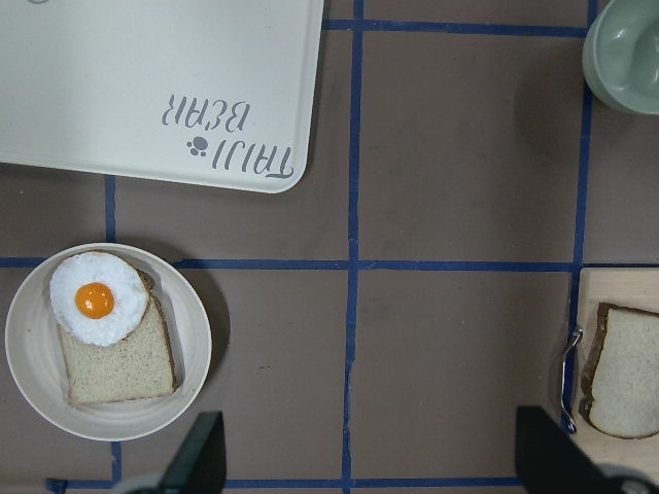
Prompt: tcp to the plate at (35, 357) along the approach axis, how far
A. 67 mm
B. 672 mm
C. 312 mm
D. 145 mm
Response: C.

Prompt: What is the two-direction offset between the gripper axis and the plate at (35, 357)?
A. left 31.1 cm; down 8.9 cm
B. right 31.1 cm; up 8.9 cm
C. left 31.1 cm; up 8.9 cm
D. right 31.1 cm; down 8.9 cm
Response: A.

